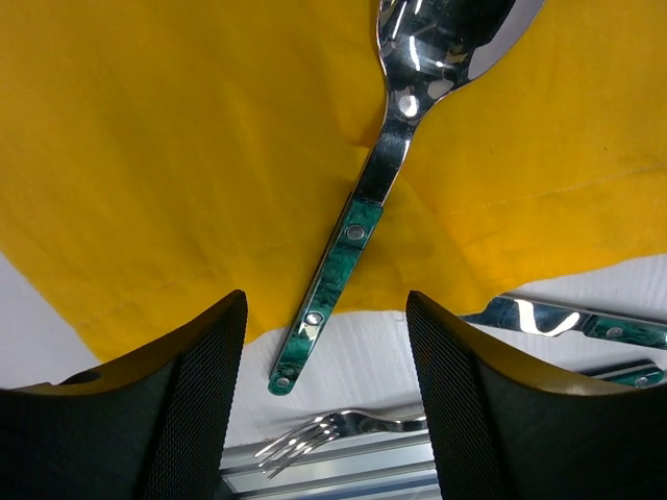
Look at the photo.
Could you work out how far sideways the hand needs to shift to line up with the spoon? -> 3.2 cm right
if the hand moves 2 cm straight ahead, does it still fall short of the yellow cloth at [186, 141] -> yes
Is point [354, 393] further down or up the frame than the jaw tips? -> down
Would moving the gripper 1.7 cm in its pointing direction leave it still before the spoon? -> yes
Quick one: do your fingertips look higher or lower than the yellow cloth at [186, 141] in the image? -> lower
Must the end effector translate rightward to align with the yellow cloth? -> no
